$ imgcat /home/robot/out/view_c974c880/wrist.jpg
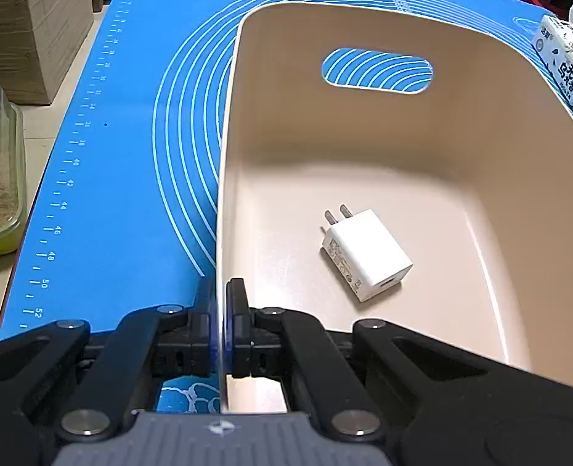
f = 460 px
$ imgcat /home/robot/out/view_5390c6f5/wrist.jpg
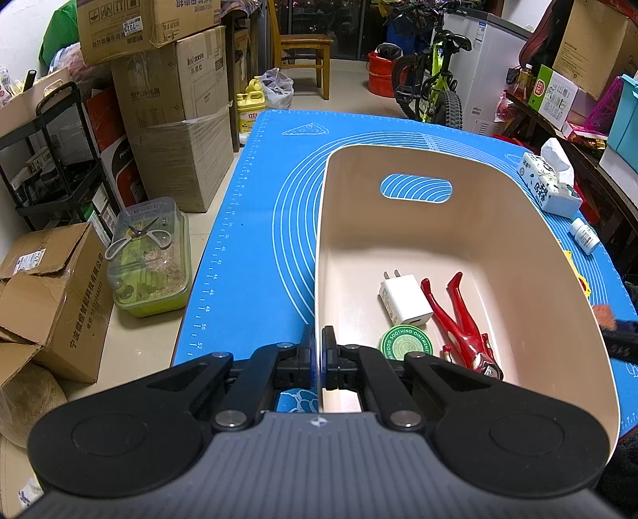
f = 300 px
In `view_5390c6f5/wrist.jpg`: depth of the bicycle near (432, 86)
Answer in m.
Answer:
about 0.936 metres
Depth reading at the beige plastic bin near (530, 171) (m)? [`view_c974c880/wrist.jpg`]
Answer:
about 0.273 metres
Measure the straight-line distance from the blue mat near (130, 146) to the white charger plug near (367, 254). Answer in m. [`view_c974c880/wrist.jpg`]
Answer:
about 0.187 metres
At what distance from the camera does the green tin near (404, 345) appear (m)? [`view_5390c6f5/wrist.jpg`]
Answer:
about 0.241 metres
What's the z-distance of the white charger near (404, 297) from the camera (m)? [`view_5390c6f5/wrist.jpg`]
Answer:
about 0.268 metres
